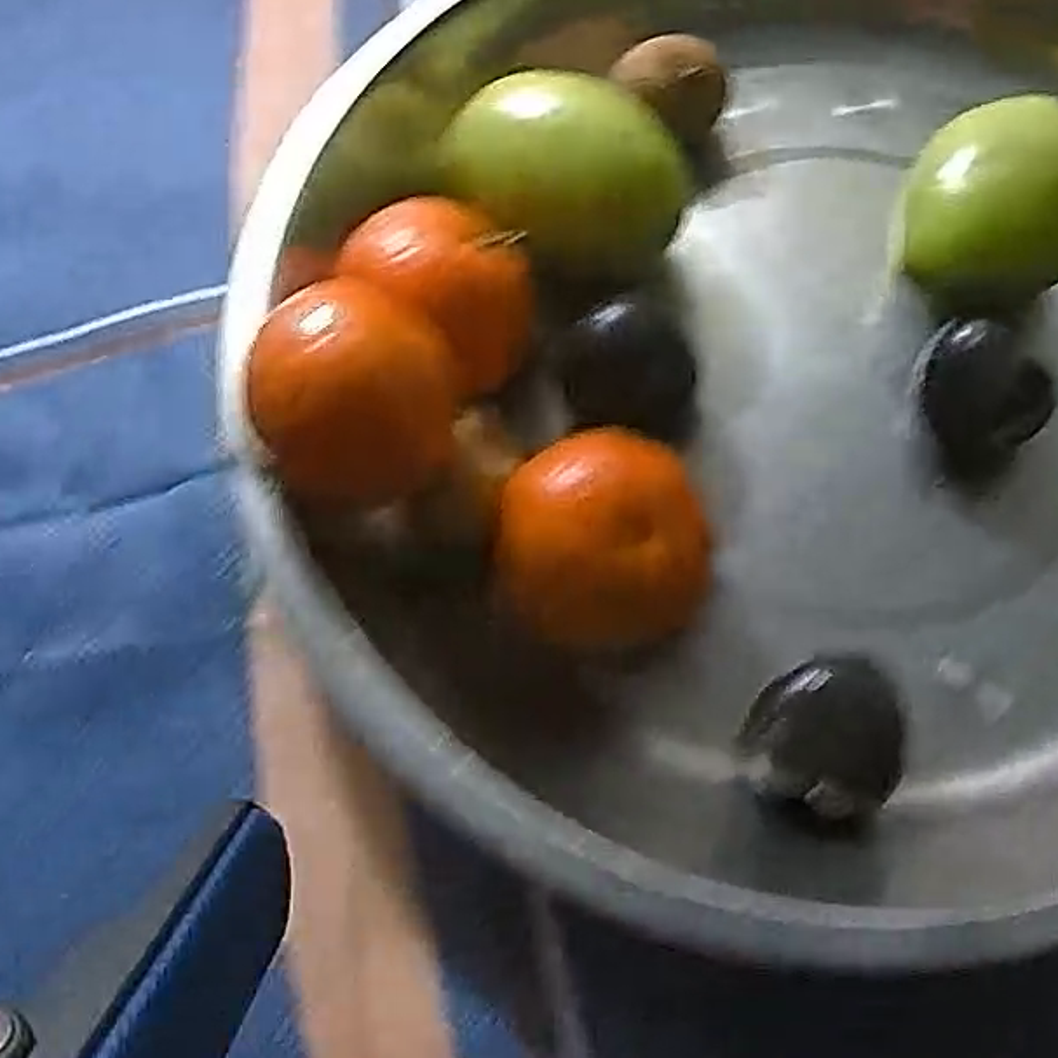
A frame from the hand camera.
(1) On a mirror-reversed display of this view, which side of the orange fruit @ column 602, row 562 would the dark fruit @ column 825, row 736 show up on, left or right?
Solution: Left.
(2) Were the photo printed and hung upside down on a wall, which of the dark fruit @ column 825, row 736 or the orange fruit @ column 602, row 562 would be seen nearer the floor?
Solution: The orange fruit.
(3) After turning the image 90 degrees counterclockwise, is the dark fruit @ column 825, row 736 below or above the orange fruit @ column 602, row 562?
Solution: Above.
